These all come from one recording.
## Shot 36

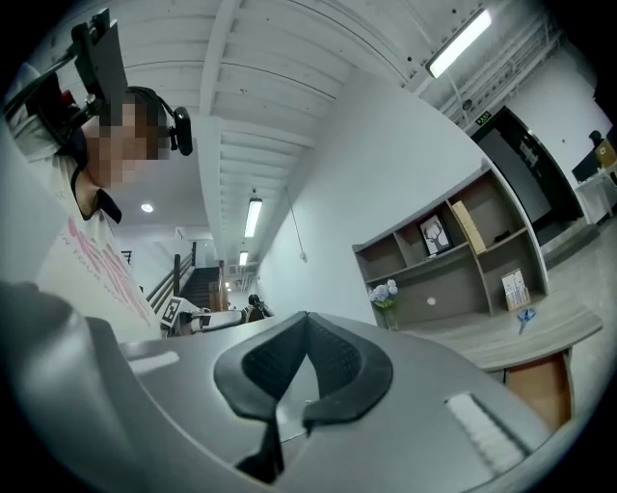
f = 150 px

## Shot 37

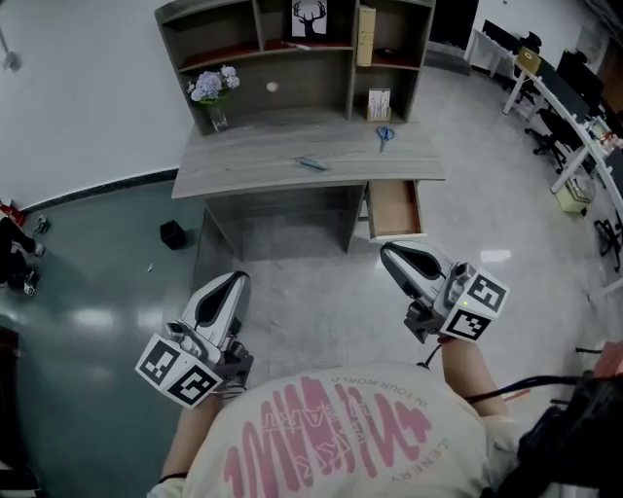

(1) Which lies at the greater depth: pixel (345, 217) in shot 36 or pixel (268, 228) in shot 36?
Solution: pixel (268, 228) in shot 36
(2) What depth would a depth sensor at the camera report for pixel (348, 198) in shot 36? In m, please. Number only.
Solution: 1.23
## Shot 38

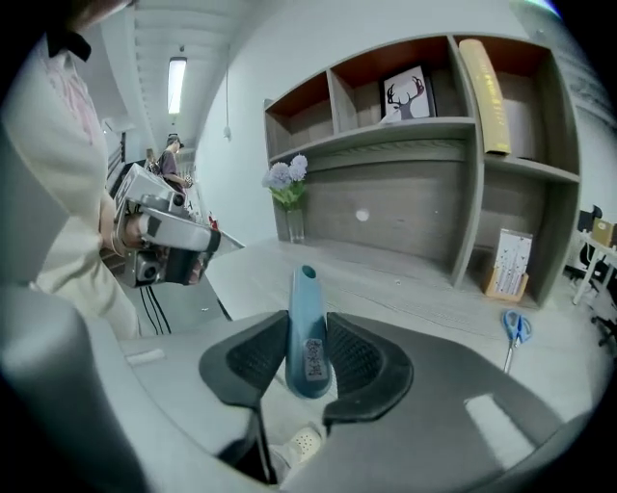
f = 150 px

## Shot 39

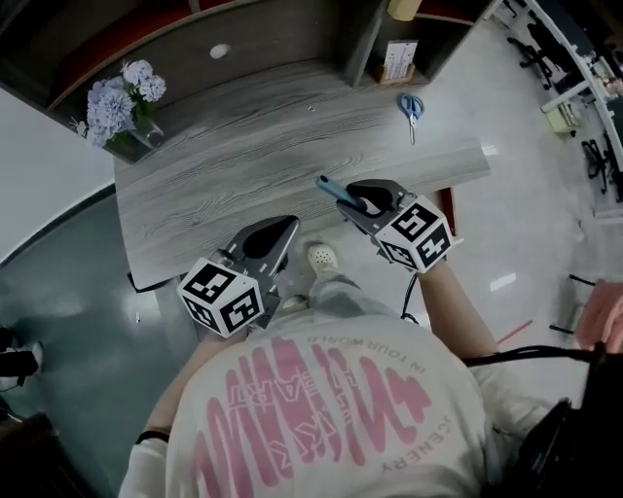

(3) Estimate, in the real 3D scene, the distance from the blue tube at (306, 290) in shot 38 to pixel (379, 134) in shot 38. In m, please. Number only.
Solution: 0.38
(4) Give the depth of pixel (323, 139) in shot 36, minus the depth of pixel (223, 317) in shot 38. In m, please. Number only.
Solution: 0.78
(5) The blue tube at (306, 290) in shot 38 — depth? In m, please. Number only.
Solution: 0.12
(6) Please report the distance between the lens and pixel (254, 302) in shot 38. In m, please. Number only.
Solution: 0.28
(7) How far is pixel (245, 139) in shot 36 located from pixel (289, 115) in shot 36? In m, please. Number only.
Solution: 0.62
